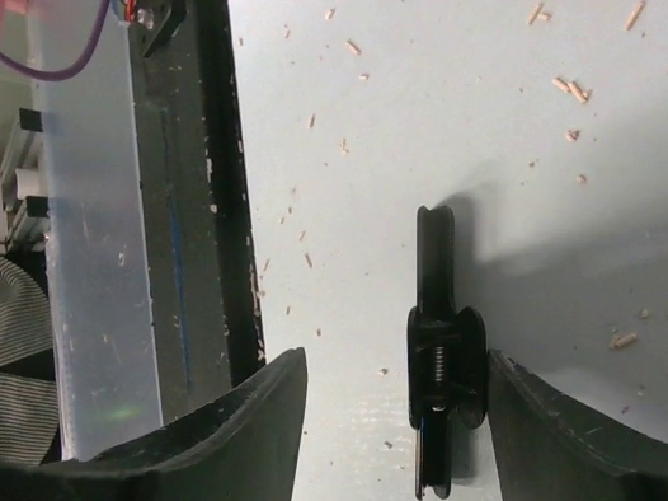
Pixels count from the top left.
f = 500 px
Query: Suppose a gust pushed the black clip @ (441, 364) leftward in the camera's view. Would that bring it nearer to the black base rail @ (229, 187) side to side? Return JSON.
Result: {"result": "yes"}
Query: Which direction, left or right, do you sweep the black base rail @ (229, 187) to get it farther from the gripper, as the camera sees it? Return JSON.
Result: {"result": "left"}
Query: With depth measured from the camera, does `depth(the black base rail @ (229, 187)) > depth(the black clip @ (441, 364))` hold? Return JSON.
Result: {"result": "yes"}
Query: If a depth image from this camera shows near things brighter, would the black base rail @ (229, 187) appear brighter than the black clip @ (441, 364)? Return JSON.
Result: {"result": "no"}
